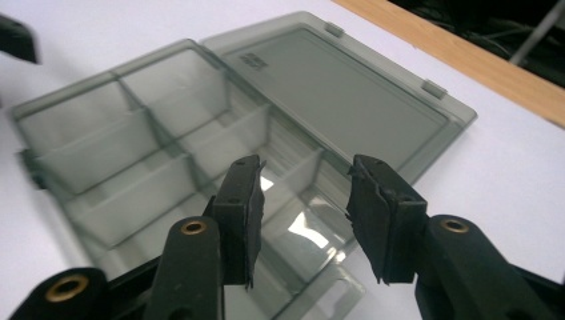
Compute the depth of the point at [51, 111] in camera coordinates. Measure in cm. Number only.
19.0
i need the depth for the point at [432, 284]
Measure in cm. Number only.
6.5
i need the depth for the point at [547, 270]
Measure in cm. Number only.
18.2
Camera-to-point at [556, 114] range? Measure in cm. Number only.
29.2
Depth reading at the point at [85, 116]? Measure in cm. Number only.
21.0
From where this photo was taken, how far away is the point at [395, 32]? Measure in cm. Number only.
35.9
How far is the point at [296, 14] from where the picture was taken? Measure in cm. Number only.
34.1
